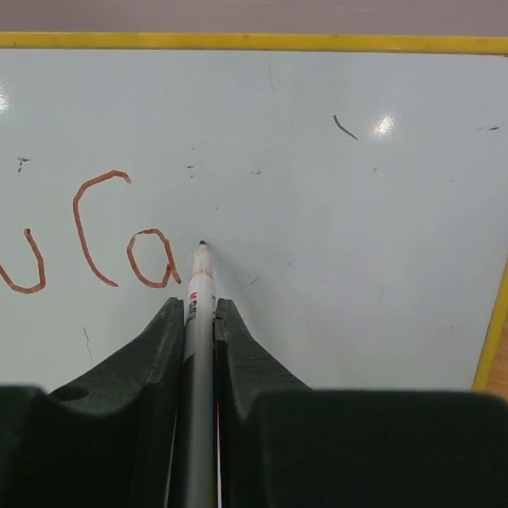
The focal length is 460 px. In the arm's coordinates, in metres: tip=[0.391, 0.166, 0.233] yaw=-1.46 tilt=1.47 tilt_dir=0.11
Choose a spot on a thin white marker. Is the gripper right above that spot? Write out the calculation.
Thin white marker: at (199, 291)
Where the gripper would land: (231, 445)
Error right in the picture ≈ -0.001 m
Error up in the picture ≈ 0.006 m
Picture right, in the arm's axes = (cos(yaw), sin(yaw)) = (cos(-1.46), sin(-1.46)) = (0.111, -0.994)
Picture up, in the arm's axes = (-sin(yaw), cos(yaw)) = (0.994, 0.111)
Move = error right × picture right + error up × picture up = -0.001 × (0.111, -0.994) + 0.006 × (0.994, 0.111) = (0.006, 0.002) m
Goal = tip + move = (0.391, 0.166) + (0.006, 0.002) = (0.397, 0.168) m
Length of the move = √(0.006² + 0.002²) = 0.006 m
Lined up (within 0.02 m)? 0.006 < 0.02, so yes
